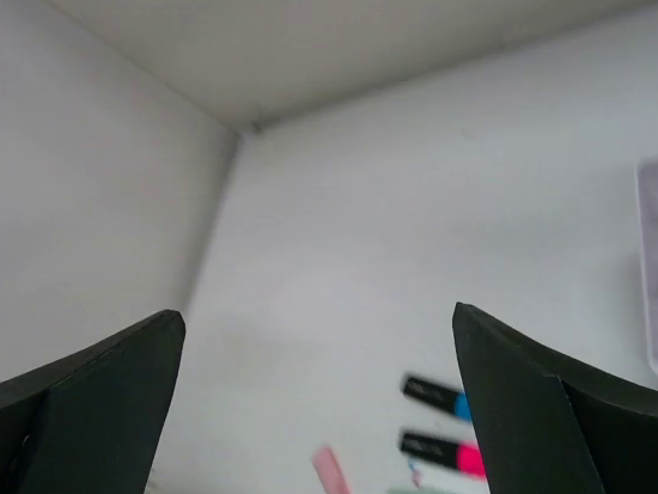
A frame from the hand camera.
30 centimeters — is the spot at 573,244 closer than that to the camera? No.
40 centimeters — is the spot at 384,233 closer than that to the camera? No.
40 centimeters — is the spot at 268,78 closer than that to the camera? No.
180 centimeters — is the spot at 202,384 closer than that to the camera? Yes.
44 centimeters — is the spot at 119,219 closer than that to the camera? No.
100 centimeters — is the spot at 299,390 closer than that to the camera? Yes.
